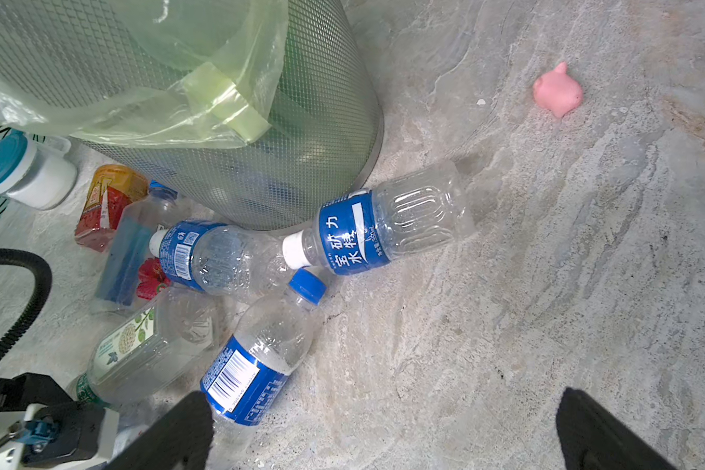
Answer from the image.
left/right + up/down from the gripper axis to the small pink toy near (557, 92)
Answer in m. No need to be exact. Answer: right: 0.16 m; up: 0.04 m
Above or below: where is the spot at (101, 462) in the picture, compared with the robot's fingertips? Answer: below
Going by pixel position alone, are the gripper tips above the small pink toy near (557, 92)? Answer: no
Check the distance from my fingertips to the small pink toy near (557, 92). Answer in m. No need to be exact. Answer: 0.30 m
